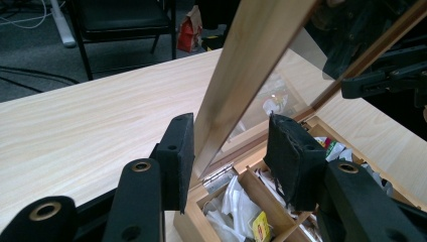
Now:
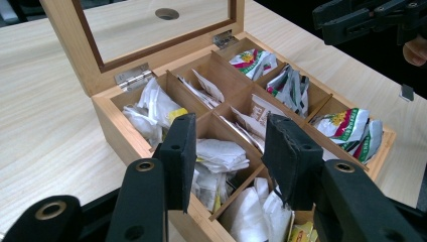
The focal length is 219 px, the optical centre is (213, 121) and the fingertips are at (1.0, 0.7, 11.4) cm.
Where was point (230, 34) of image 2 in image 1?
[304, 121]
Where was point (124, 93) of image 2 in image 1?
[208, 194]
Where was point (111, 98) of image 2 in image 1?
[197, 201]
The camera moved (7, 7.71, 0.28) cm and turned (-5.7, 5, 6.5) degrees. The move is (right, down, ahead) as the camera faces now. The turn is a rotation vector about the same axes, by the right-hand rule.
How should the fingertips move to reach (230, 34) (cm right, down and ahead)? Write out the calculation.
In image 1: (304, 121)
Lens distortion: small
Without the rotation = (304, 121) rotated by (5.7, -5, -6.5) degrees = (281, 91)
Shift in y = 91 - 34 = 57 px
Pixels from centre = 91 - 121 = -30 px
Depth = (focal length × move down - pixels from centre × move ahead) / shift = (219 × 7.71 - (-30) × 0.28) / 57 = (1688.49 - (-8.4)) / 57 = 1696.89 / 57 = 29.8 cm
Right of the camera = (x - centre x) × depth / focal length = (230 - 213) × 29.8 / 219 = 2.3 cm
Down from the camera = (y - centre y) × depth / focal length = (34 - 121) × 29.8 / 219 = -11.8 cm
Offset = (right, down, depth) - fingertips = (2.3, -11.8, 29.8) - (1.0, 0.7, 11.4) = (1.3, -12.5, 18.4) cm
Is that point where the fingertips would close? no
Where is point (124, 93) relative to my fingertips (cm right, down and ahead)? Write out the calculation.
In image 1: (208, 194)
Lens distortion: small
Without the rotation = (208, 194) rotated by (5.7, -5, -6.5) degrees = (196, 172)
Shift in y = 172 - 93 = 79 px
Pixels from centre = 172 - 121 = 51 px
Depth = (focal length × move down - pixels from centre × move ahead) / shift = (219 × 7.71 - 51 × 0.28) / 79 = (1688.49 - 14.28) / 79 = 1674.21 / 79 = 21.2 cm
Right of the camera = (x - centre x) × depth / focal length = (124 - 213) × 21.2 / 219 = -8.6 cm
Down from the camera = (y - centre y) × depth / focal length = (93 - 121) × 21.2 / 219 = -2.7 cm
Offset = (right, down, depth) - fingertips = (-8.6, -2.7, 21.2) - (1.0, 0.7, 11.4) = (-9.6, -3.4, 9.8) cm
Is that point where the fingertips would close? no
